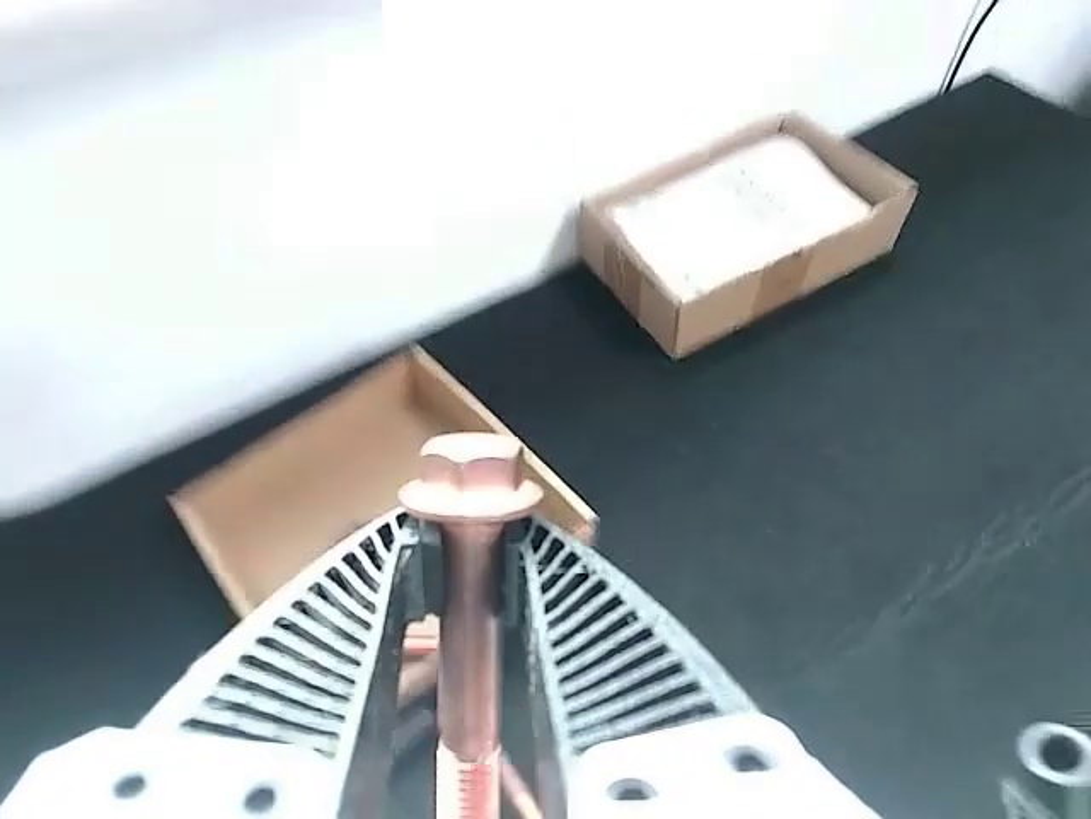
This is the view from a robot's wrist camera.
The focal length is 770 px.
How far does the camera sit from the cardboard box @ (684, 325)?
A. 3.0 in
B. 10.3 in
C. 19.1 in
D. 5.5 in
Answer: C. 19.1 in
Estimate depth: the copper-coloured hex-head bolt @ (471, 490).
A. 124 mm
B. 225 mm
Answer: A. 124 mm
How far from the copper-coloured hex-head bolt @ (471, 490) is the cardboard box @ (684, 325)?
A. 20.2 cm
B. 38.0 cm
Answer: B. 38.0 cm
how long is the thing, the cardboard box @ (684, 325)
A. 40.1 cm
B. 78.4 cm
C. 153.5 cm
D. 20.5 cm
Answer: D. 20.5 cm
